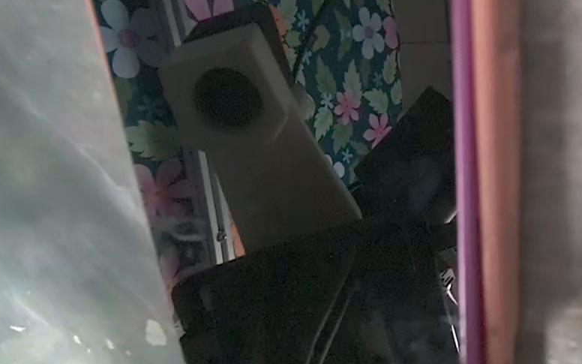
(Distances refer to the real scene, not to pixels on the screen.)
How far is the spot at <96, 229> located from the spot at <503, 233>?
0.129 meters

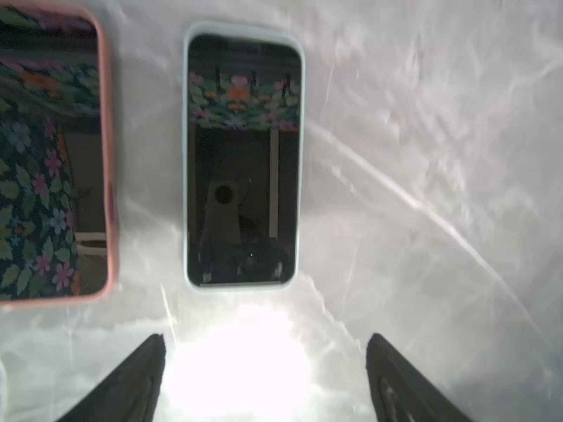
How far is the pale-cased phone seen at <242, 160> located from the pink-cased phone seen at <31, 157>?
0.118 meters

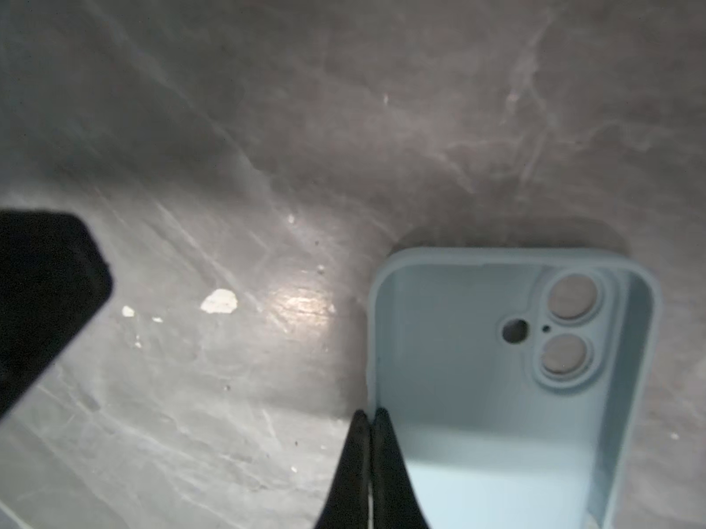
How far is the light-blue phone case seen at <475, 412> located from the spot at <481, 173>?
0.072 meters

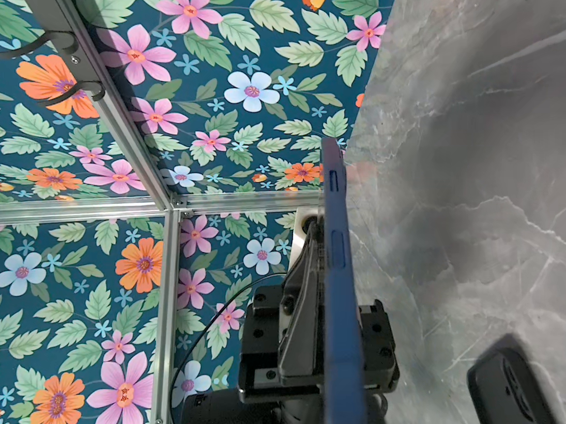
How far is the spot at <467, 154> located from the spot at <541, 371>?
0.158 meters

